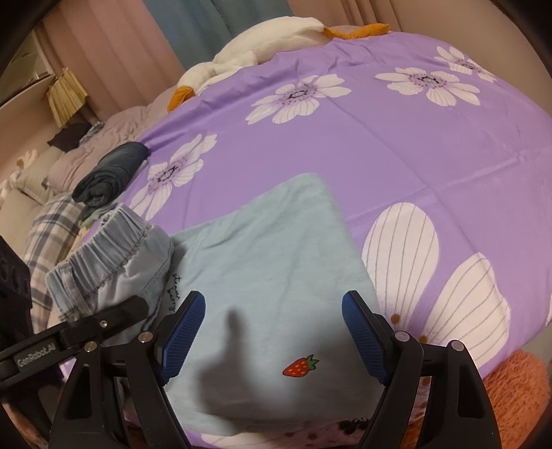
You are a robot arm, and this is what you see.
Q1. In this photo, does pixel <315, 87> lie less than 23 cm from the point the shot was taken from? Write 1 for yes and 0 for no.
A1. 0

Q2. Measure how far pixel <352, 220> and pixel <345, 390> are from each other. [cm] Round it.
A2. 12 cm

Q3. Could you check if pixel <352, 220> is closer to the camera than 9 cm? Write 1 for yes and 0 for no.
A3. 0

Q4. Quick check: how far is pixel <315, 87> from pixel <433, 243>? [cm] Round it.
A4. 41 cm

Q5. What's the as-the-crow-flies distance from pixel <157, 95> to pixel <299, 258>? [cm] Round it.
A5. 155 cm

